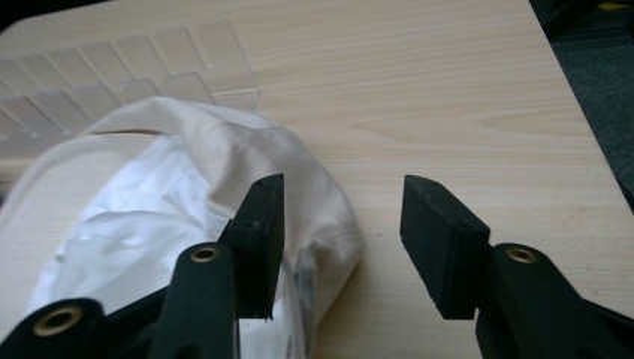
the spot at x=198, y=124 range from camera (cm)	15.5
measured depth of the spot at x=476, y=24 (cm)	27.3
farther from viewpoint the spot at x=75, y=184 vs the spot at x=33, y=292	spot at x=75, y=184
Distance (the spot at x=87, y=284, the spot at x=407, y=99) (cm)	22.0
